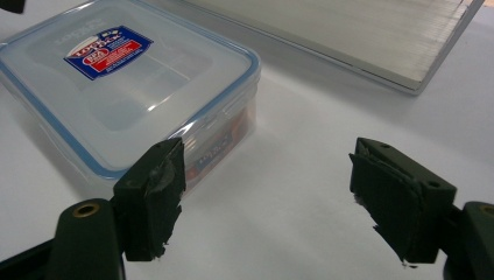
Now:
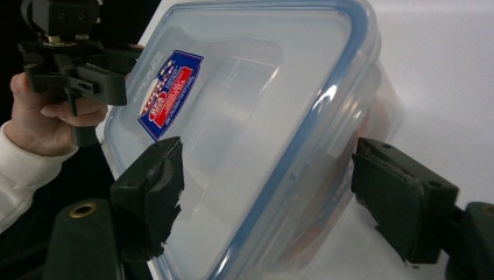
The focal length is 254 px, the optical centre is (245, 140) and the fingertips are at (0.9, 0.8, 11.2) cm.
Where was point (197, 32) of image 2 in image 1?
[148, 23]
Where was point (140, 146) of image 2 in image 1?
[65, 80]
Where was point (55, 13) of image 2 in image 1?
out of view
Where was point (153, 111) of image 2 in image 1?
[89, 58]
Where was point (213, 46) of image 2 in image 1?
[163, 38]
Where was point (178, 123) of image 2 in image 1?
[121, 73]
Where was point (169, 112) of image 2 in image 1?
[111, 64]
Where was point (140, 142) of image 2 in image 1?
[64, 77]
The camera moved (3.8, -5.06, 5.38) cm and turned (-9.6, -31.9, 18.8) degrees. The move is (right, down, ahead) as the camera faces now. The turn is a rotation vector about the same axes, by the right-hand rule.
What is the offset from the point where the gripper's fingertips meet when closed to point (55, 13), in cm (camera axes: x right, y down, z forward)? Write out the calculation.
Same point in image 1: out of view, so can't triangulate
Estimated depth ≈ 22.0 cm
Right of the camera ≈ -16.7 cm
Down from the camera ≈ -11.2 cm
From the fingertips = (right, down, depth) − fingertips = (-16.7, -11.2, 22.0) − (0.9, 0.8, 11.2) = (-17.6, -12.0, 10.8) cm
Would closing now pinch that exact spot? no
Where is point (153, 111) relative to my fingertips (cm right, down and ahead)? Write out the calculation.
Same point in image 1: (89, 58)
Lens distortion: small
Without the rotation = (89, 58) rotated by (9.6, 31.9, -18.8) degrees = (220, 55)
Disparity in x = 220 − 153 = 67 px
Pixels from centre = 220 − 245 = -25 px
Depth = (focal length × move right − pixels from centre × move ahead) / disparity = (254 × 3.8 − (-25) × 5.38) / 67 = (965.2 − (-134.5)) / 67 = 1099.7 / 67 = 16.4 cm
Right of the camera = (x − centre x) × depth / focal length = (153 − 245) × 16.4 / 254 = -5.9 cm
Down from the camera = (y − centre y) × depth / focal length = (111 − 140) × 16.4 / 254 = -1.9 cm
From the fingertips = (right, down, depth) − fingertips = (-5.9, -1.9, 16.4) − (0.9, 0.8, 11.2) = (-6.8, -2.7, 5.2) cm
Would closing now pinch that exact spot? no
